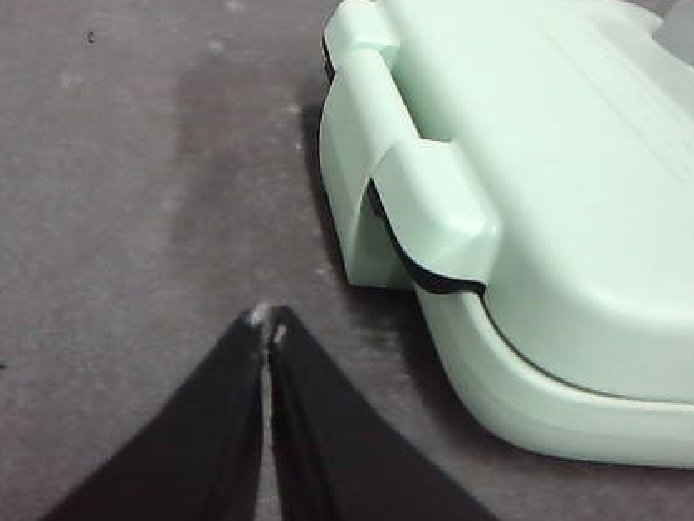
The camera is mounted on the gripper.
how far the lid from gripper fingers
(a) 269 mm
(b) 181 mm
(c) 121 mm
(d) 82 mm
b
